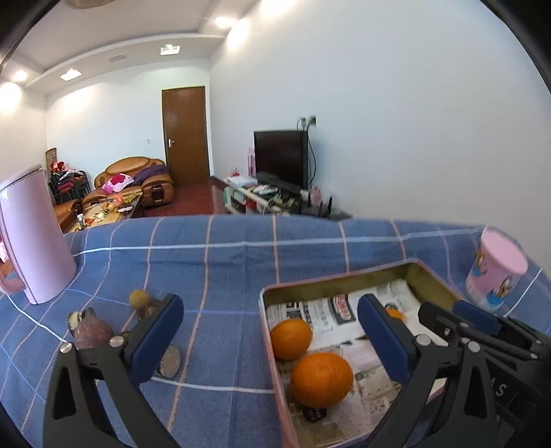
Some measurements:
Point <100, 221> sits 130.2 centimeters from the camera.
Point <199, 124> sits 363.5 centimeters from the camera.
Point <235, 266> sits 25.6 centimeters from the camera.
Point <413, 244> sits 25.3 centimeters from the camera.
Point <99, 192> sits 242.6 centimeters from the camera.
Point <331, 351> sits 17.1 centimeters from the camera.
